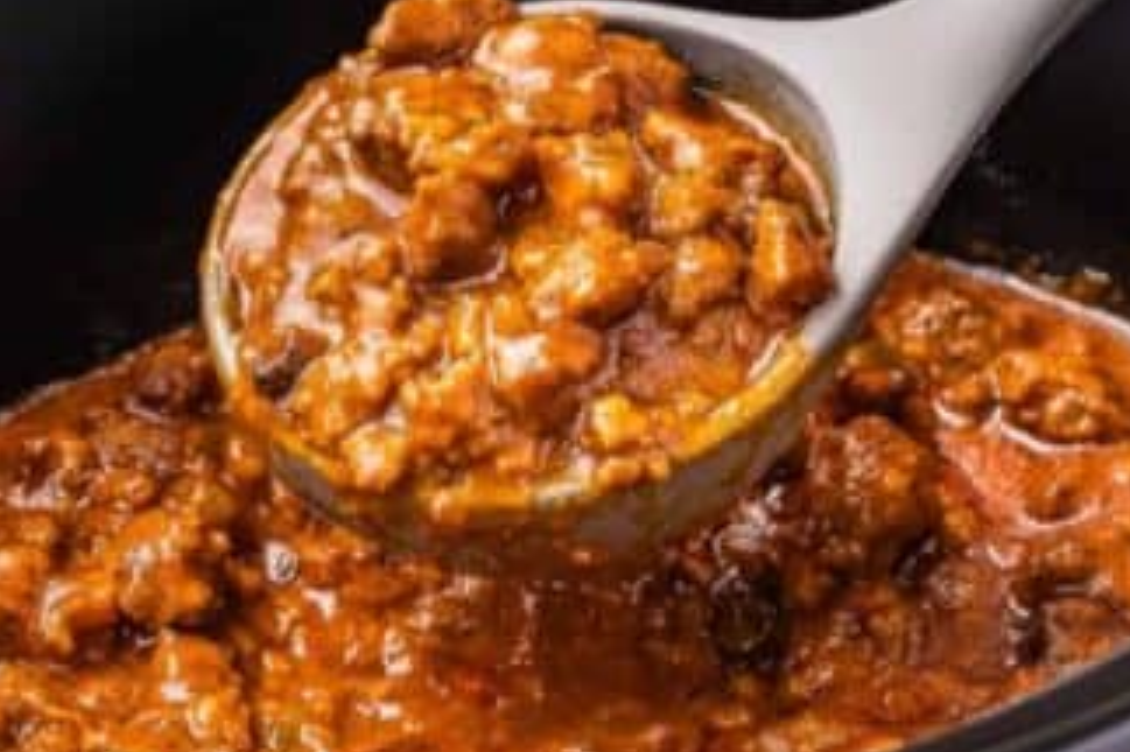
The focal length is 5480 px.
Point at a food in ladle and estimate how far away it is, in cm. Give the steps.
Position in the image: (509, 264)
Opposite edges: (236, 327), (816, 194)
Size in pixels = √((816 - 236)² + (327 - 194)²) = 595 px
True size ≈ 8.5 cm
Depth = focal length × true size / size in pixels = 5480 × 8.5 / 595 = 78.3 cm
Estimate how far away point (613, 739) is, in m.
0.81
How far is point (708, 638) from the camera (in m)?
0.82
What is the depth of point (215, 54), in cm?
87.7
